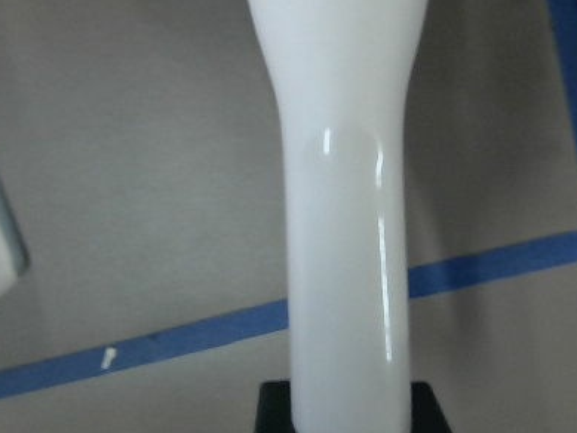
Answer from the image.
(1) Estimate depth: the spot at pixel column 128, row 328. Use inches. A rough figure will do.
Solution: 9
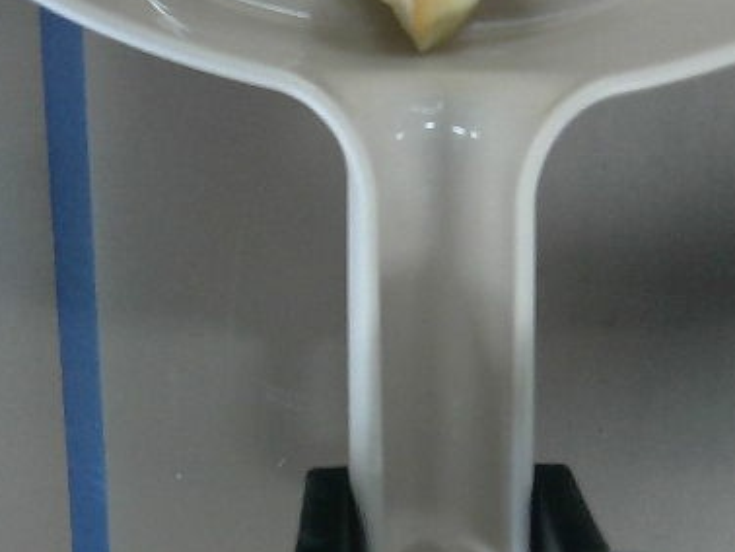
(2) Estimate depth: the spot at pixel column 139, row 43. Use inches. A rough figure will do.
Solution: 6
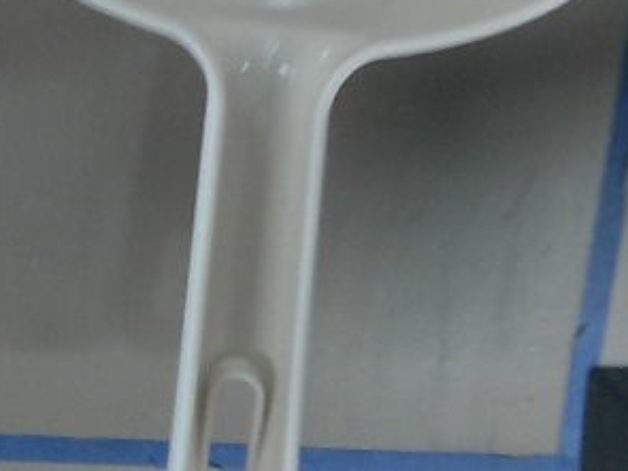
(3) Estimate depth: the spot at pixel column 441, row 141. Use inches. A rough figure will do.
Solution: 12
